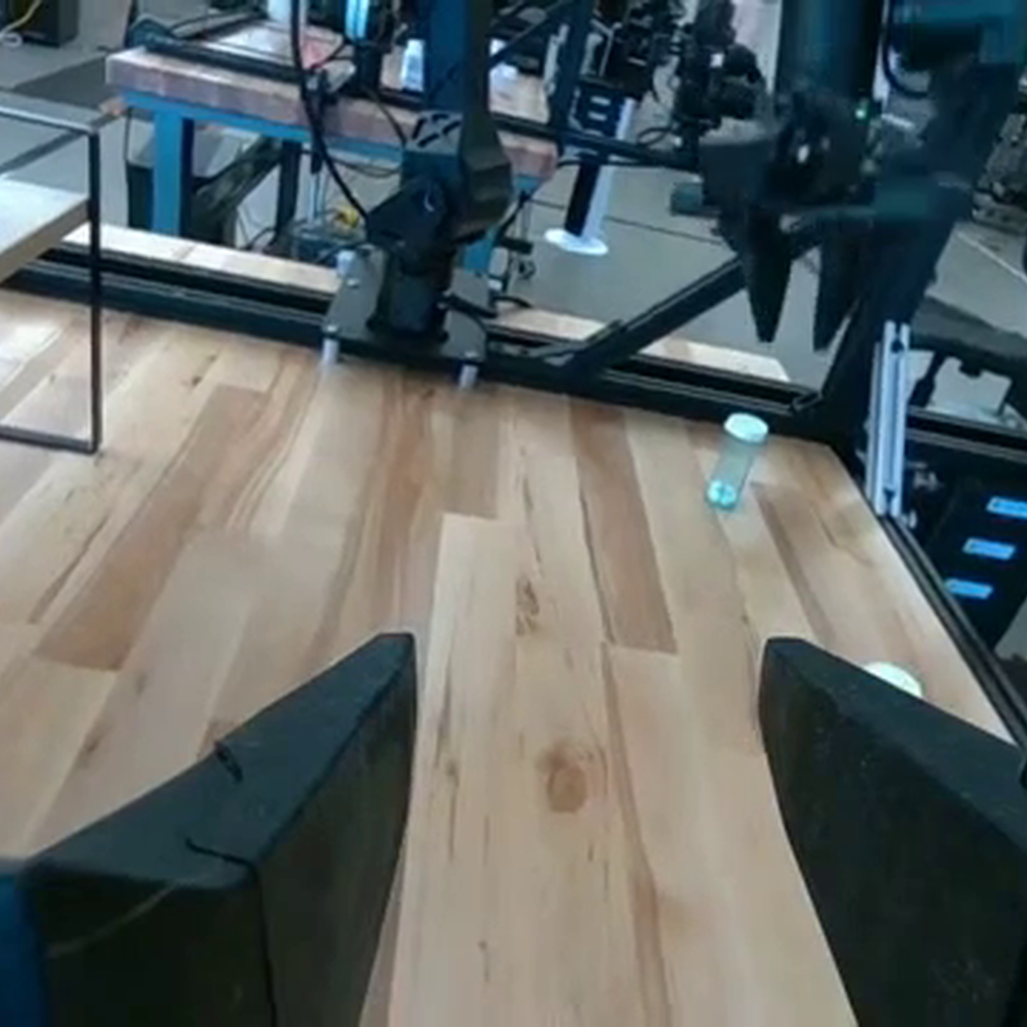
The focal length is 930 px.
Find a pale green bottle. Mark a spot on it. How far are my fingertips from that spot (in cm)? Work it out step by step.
Where the fingertips would meet: at (607, 682), depth: about 11.0 cm
Pale green bottle: at (743, 463), depth: about 63.2 cm
Forward = object depth - fingertip depth = 63.2 - 11.0 = 52.2 cm
Right of the fingertips: about 14.1 cm
Down from the fingertips: about -5.9 cm
Straight-line distance = sqrt(forward^2 + right^2 + down^2) = sqrt(52.2^2 + 14.1^2 + (-5.9)^2) = 54.4 cm
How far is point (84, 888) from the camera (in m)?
0.04
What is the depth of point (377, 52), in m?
1.64
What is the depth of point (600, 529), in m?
0.59
